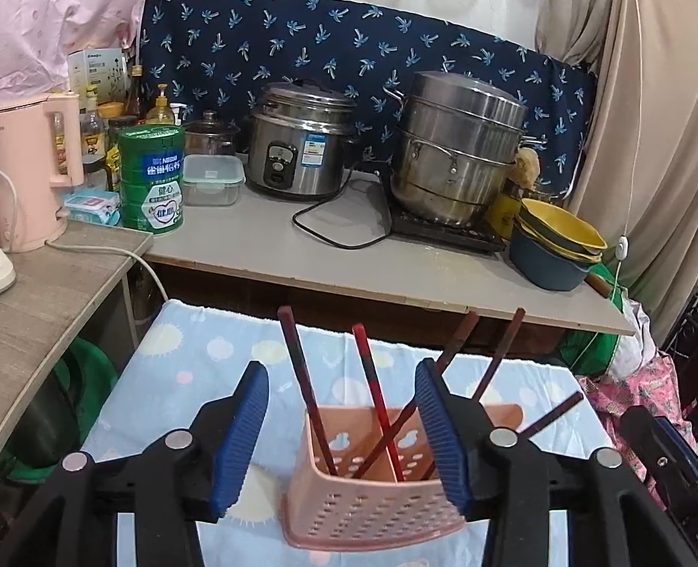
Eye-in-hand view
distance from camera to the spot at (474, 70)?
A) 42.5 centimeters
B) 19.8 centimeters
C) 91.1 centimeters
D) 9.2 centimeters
C
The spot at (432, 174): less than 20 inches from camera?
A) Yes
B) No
B
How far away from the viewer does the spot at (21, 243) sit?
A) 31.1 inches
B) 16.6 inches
B
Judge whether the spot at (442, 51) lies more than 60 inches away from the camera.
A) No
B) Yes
A
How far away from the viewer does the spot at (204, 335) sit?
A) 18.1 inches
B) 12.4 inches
A
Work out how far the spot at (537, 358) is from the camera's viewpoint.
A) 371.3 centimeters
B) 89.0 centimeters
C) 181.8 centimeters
B
